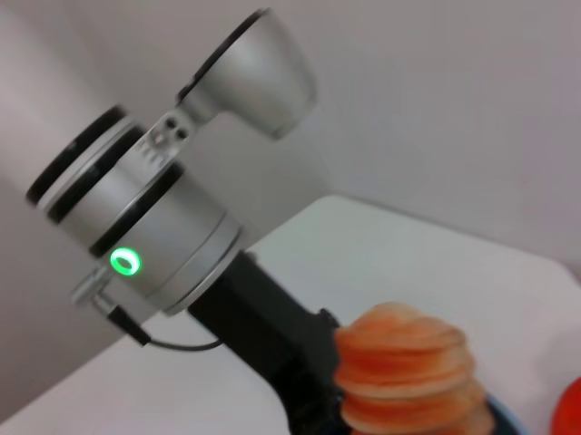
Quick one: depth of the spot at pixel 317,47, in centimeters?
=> ~63.8 centimeters.
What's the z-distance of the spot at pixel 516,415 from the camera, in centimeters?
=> ~40.1 centimeters.
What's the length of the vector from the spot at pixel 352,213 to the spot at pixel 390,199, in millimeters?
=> ~70 millimeters.
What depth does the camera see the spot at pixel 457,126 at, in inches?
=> ~20.9 inches.
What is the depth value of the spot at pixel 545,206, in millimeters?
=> ~495 millimeters.
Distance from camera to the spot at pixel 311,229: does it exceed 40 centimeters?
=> Yes.
